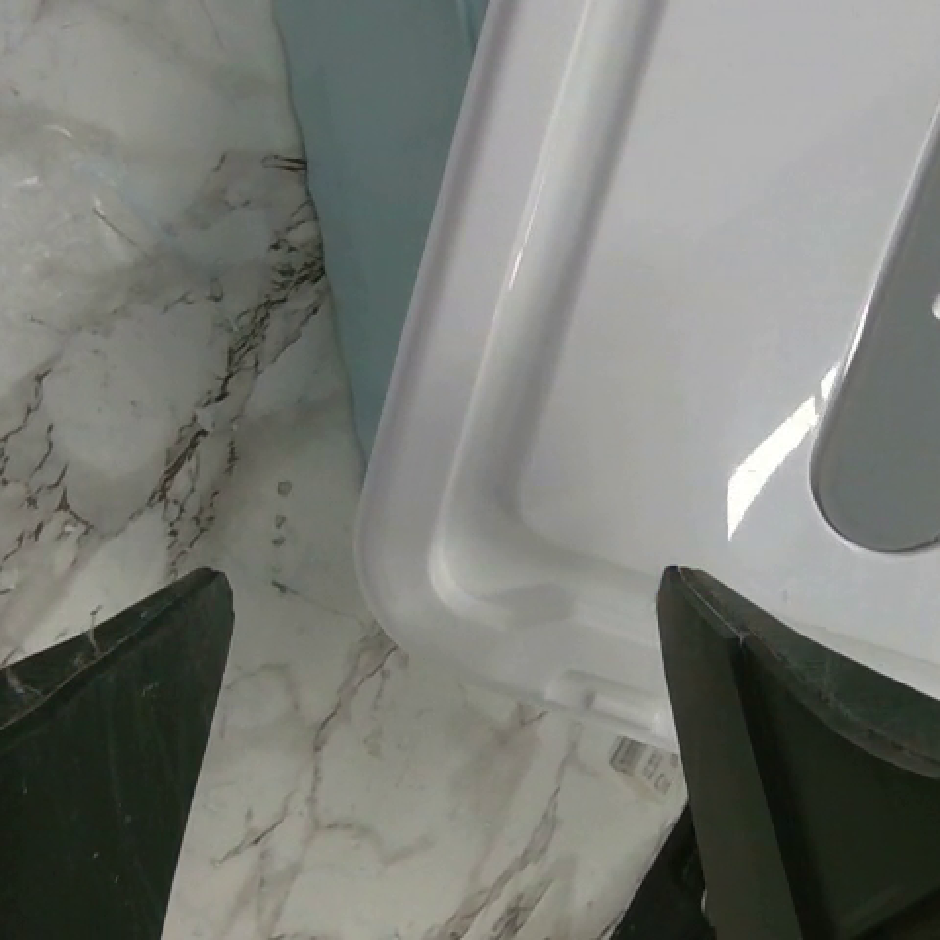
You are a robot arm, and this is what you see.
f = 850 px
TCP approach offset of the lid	2.0 in.
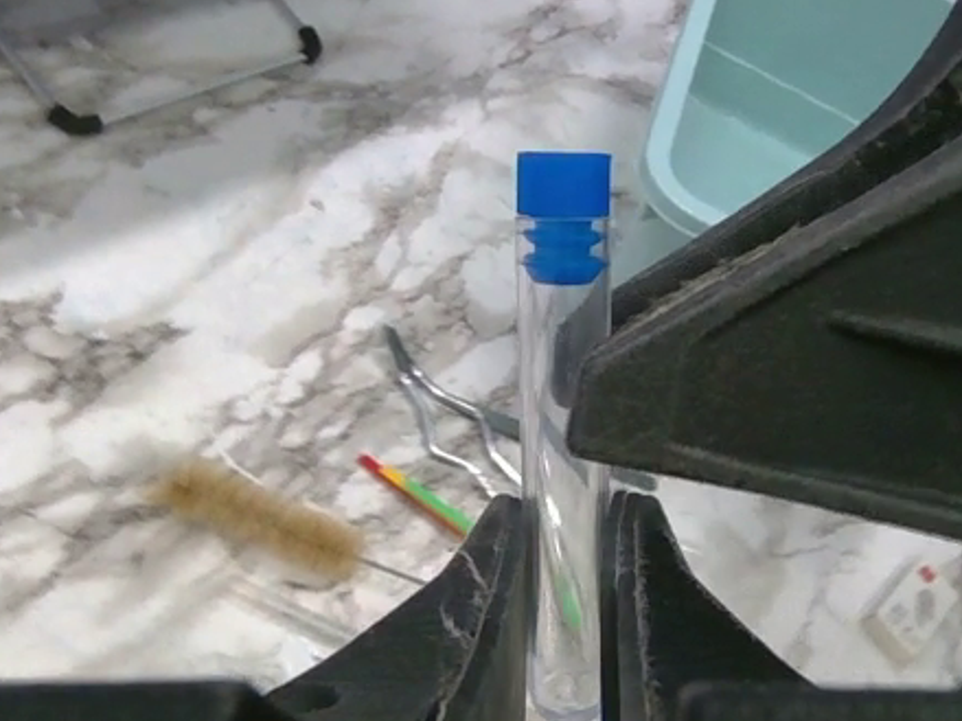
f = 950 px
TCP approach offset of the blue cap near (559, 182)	0.8 in.
